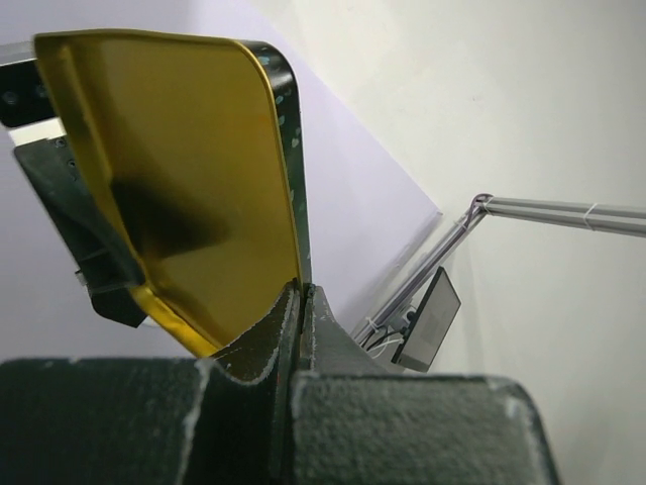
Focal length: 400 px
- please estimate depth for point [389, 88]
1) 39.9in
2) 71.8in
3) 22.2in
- 1
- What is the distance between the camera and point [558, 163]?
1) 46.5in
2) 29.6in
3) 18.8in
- 1
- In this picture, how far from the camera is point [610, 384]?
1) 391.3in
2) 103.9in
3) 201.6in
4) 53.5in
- 4
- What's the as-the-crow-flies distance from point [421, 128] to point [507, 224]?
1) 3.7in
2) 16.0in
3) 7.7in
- 2
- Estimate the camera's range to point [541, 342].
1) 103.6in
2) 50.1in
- 2
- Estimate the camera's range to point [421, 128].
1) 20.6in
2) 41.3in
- 2
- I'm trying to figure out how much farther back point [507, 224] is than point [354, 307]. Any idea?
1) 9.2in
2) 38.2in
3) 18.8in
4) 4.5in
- 1
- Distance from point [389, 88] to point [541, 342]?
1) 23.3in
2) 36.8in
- 2
